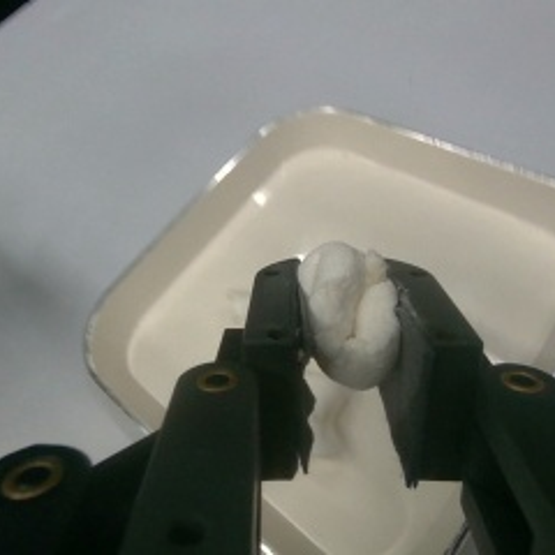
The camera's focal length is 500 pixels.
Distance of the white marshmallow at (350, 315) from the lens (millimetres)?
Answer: 94 millimetres.
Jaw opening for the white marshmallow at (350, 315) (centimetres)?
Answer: 1.6 centimetres.
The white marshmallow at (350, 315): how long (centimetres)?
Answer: 2.8 centimetres.
